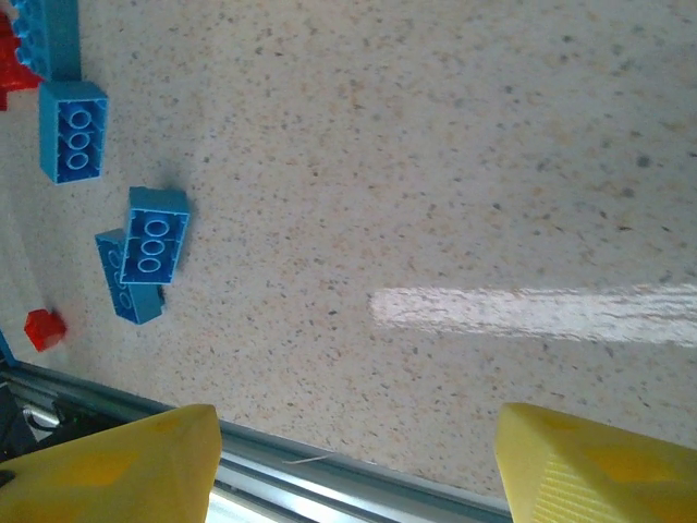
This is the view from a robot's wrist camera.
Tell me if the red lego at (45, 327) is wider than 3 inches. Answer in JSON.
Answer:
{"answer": false}
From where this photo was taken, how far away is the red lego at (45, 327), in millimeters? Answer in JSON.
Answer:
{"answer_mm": 442}
